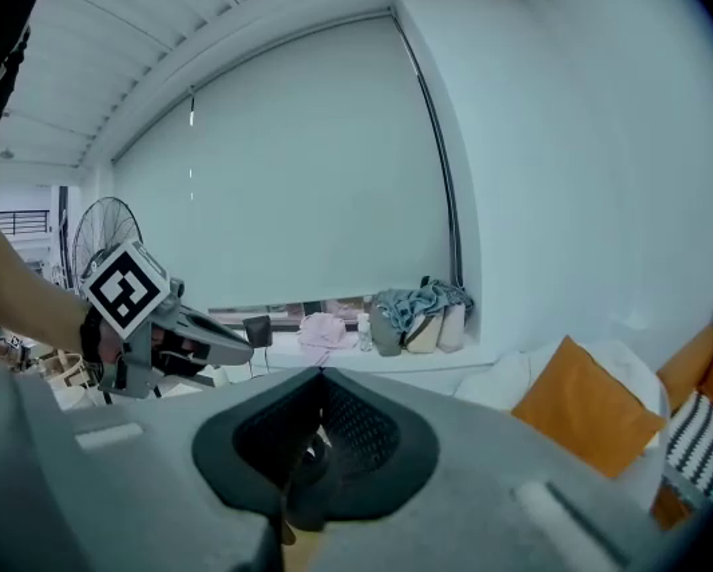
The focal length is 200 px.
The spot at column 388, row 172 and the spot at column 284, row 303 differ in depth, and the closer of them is the spot at column 388, row 172.
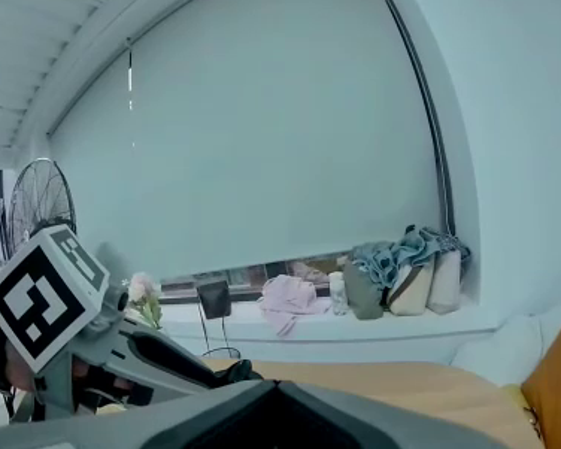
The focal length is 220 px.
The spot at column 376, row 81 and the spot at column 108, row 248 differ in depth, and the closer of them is the spot at column 376, row 81.
